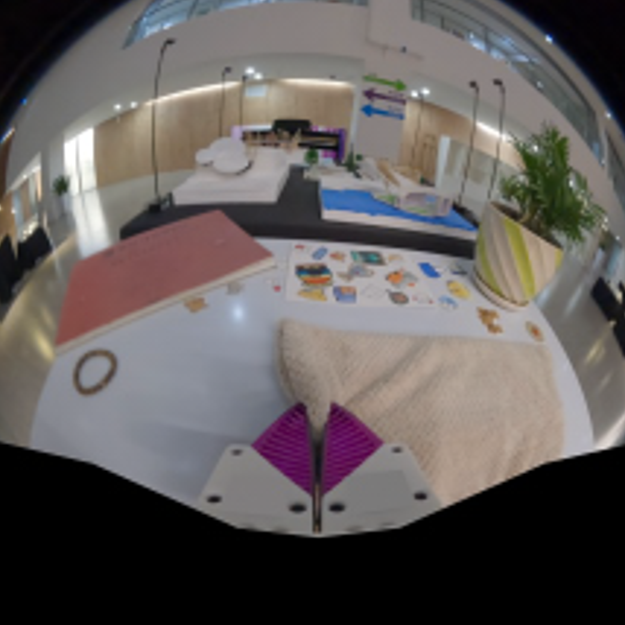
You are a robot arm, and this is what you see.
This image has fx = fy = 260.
From where the picture was taken, the surface at (179, 404) is about 20.3 cm away.
In camera coordinates, the surface at (451, 144) has a depth of 407.1 cm.
Checking the surface at (138, 349) against the surface at (200, 106), the farther from the camera turns out to be the surface at (200, 106).
The camera's distance to the surface at (518, 287) comes out to 30.4 cm.
